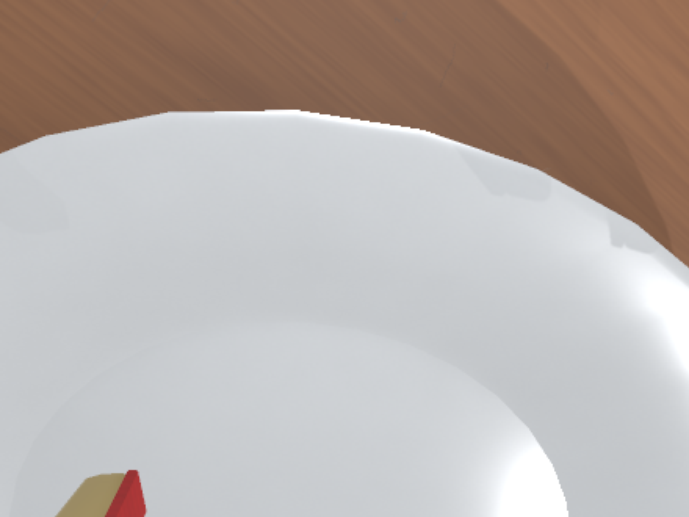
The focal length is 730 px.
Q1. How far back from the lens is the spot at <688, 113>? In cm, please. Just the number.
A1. 14

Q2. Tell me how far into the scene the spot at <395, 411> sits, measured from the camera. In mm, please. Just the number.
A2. 173

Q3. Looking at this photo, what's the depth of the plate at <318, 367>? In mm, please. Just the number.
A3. 169

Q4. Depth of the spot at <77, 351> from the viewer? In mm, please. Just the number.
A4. 167

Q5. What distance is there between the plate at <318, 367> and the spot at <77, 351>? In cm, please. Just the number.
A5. 5

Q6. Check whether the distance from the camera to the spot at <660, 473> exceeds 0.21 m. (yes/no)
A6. No

